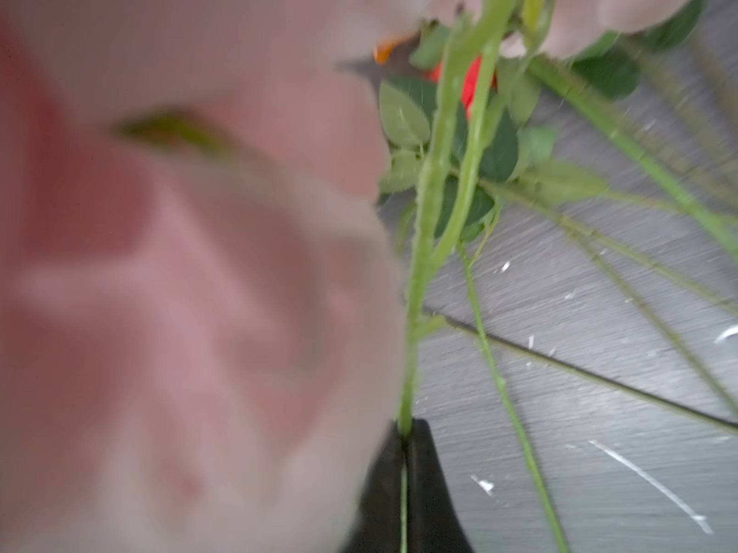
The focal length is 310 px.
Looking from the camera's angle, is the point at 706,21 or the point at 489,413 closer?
the point at 706,21

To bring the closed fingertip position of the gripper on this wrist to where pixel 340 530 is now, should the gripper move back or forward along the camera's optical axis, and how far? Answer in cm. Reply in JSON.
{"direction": "back", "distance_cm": 2.2}

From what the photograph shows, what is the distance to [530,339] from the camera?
0.752 feet

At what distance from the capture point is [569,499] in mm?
230

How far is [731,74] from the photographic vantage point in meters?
0.150

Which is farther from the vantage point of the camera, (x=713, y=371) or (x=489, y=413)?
(x=489, y=413)

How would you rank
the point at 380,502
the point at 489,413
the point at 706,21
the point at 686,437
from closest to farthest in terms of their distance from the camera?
the point at 380,502 → the point at 706,21 → the point at 686,437 → the point at 489,413

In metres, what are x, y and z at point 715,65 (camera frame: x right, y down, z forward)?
(0.200, -0.114, 0.153)

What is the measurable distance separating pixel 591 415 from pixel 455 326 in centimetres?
11.4

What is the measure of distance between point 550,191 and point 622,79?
0.074 meters

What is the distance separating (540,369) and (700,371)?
0.307ft

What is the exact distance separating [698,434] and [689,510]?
0.051 metres

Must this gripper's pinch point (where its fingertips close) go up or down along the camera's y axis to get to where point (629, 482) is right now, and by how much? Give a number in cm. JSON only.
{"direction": "down", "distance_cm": 9.0}

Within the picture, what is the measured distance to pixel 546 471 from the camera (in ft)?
0.776

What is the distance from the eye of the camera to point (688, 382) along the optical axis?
0.179 m

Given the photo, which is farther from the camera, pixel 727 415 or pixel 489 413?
pixel 489 413

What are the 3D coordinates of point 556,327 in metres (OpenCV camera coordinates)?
(0.140, 0.036, 0.218)

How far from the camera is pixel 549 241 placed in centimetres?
21.3

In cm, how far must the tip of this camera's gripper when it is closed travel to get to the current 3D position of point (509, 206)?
19.0

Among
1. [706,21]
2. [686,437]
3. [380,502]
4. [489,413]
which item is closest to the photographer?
[380,502]

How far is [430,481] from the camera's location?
6.9cm

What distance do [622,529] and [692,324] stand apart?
150mm

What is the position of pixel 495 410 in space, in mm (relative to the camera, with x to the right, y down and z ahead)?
(107, 104, 252)

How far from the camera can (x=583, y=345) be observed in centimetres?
21.0

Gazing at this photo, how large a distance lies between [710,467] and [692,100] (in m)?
0.216

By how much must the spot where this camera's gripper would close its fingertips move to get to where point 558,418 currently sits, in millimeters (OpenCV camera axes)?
(136, 54, 131)

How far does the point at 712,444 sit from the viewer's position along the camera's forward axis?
0.581 ft
